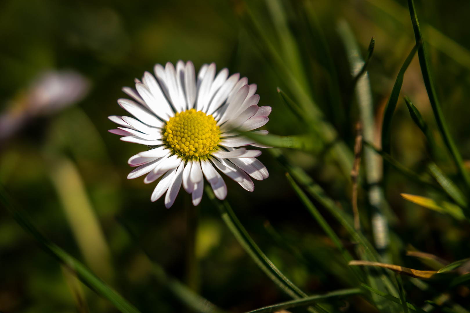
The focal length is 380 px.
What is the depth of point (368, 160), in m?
0.065
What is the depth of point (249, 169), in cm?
5.0
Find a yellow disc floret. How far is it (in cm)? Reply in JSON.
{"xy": [191, 134], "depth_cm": 5.2}
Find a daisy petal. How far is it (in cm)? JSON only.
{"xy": [206, 87], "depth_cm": 5.9}
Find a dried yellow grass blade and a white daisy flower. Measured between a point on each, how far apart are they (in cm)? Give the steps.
Dried yellow grass blade: pixel (397, 268), depth: about 5.0 cm
White daisy flower: pixel (193, 129), depth: about 5.2 cm
Gap across the image: about 3.3 cm
Depth gap = 5.2 - 5.0 = 0.2 cm
Straight-line distance = sqrt(gap across the image^2 + depth gap^2) = sqrt(3.3^2 + 0.2^2) = 3.3 cm
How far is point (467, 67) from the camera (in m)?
0.081
